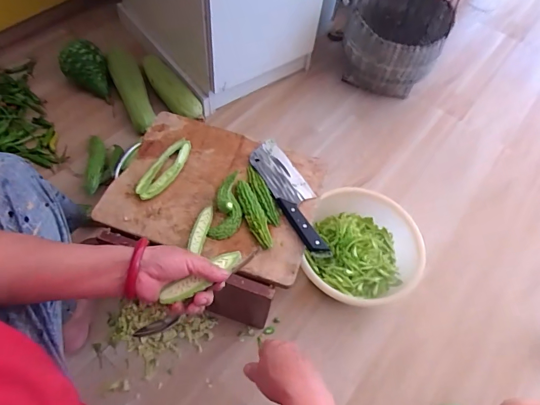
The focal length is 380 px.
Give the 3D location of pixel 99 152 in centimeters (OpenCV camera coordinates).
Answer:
(-43.4, -12.7, 97.3)

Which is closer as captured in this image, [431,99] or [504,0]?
[431,99]

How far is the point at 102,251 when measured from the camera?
450 mm

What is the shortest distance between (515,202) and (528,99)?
448mm

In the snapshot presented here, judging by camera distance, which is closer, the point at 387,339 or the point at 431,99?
the point at 387,339

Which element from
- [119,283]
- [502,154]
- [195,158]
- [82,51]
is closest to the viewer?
[119,283]

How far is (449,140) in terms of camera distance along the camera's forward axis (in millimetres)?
1182

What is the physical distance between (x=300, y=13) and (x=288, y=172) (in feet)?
2.220

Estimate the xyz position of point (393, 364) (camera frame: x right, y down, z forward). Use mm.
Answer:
(262, 342, 810)

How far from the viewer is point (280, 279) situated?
66.4 cm

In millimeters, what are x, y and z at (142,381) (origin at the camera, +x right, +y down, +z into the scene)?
(-258, 362, 771)

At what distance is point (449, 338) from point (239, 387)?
466mm

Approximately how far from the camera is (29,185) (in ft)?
1.669

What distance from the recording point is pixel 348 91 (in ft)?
4.109

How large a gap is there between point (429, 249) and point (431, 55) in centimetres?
56.5

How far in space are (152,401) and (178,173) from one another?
0.454m

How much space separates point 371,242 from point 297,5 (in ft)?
2.529

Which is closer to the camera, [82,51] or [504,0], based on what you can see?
[82,51]

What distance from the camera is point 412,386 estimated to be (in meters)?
0.797

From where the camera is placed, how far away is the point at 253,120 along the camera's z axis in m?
1.170

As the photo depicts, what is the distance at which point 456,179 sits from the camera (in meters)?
1.101

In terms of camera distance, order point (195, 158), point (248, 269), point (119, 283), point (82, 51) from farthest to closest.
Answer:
1. point (82, 51)
2. point (195, 158)
3. point (248, 269)
4. point (119, 283)

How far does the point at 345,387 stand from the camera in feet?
2.605
